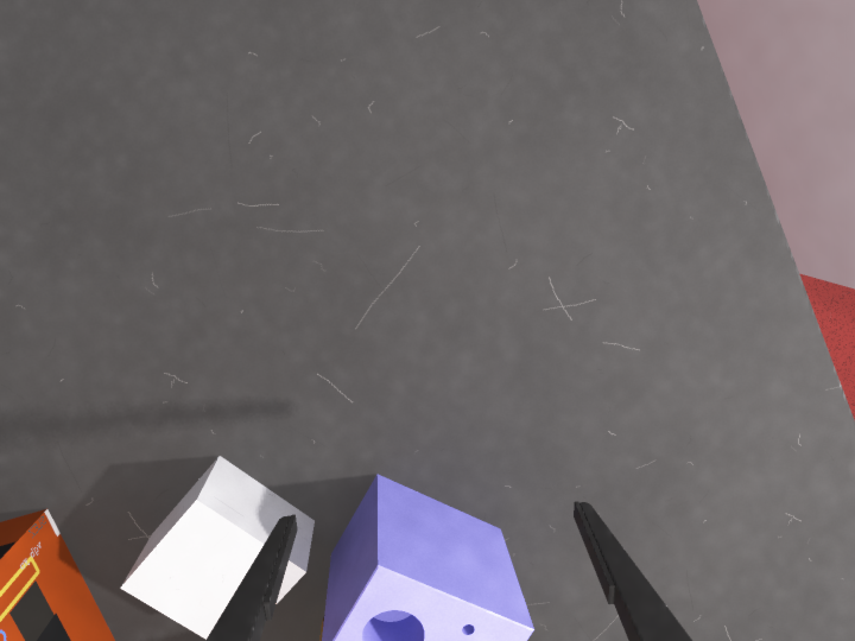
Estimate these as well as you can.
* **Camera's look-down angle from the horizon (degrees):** 74
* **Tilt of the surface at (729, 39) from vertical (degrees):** 0
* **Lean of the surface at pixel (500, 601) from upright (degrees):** 0
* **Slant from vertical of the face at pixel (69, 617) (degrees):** 0
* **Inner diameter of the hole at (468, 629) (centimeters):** 0.5
